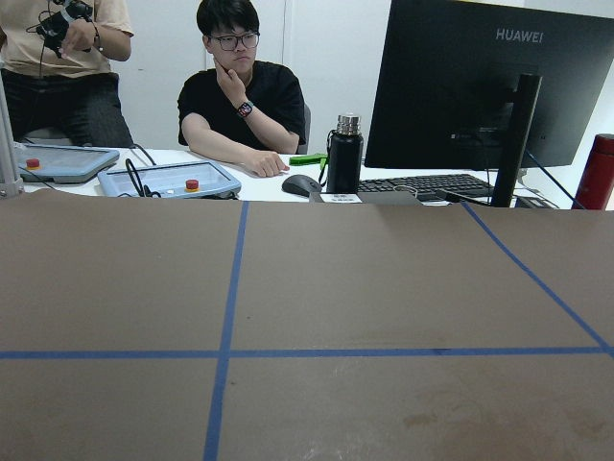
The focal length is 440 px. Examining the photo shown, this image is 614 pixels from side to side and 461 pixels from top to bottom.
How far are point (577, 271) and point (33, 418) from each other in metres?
0.754

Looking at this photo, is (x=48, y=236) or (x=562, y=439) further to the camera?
(x=48, y=236)

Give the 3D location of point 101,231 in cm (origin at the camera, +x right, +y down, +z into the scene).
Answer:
(-29.6, 0.4, 63.6)

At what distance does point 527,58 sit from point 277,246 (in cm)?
61.2

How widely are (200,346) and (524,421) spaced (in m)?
0.327

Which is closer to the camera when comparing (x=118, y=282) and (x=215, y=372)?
(x=215, y=372)

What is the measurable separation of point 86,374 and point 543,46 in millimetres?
923

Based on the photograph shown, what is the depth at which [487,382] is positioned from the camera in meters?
0.464

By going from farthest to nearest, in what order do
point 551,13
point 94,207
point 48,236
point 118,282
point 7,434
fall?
point 551,13
point 94,207
point 48,236
point 118,282
point 7,434

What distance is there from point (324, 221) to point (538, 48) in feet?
1.757

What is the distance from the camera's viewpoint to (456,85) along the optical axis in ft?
2.743

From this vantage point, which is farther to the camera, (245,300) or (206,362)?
(245,300)

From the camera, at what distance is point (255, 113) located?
4.474 feet

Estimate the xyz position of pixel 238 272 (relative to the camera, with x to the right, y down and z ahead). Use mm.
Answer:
(-91, 58, 589)

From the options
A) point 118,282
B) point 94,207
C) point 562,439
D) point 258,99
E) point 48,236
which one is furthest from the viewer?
point 258,99

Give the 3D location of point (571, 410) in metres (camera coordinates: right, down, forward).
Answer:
(0.267, 0.183, 0.445)

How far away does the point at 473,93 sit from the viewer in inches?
33.52

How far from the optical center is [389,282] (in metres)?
0.612

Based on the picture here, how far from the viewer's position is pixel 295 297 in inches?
21.82

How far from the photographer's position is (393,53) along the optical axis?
0.777 meters

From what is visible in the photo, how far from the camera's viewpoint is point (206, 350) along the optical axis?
1.488 feet

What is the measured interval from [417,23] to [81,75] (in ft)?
4.181

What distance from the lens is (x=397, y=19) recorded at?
75.1 centimetres
